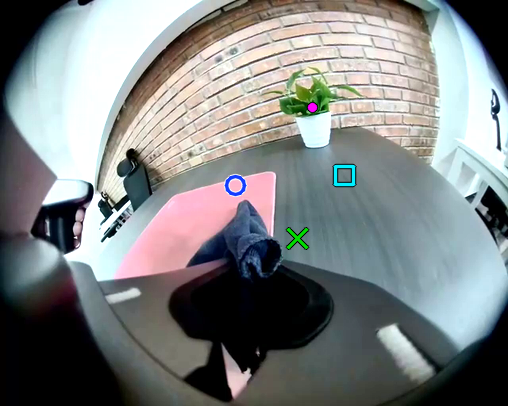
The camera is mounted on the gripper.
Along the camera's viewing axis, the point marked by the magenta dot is 25.8 cm out.
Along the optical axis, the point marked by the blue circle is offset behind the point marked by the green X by 16.2 cm.
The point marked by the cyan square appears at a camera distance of 19.1 cm.
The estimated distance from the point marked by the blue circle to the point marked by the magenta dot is 29.7 cm.
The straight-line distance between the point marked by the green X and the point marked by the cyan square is 15.6 cm.
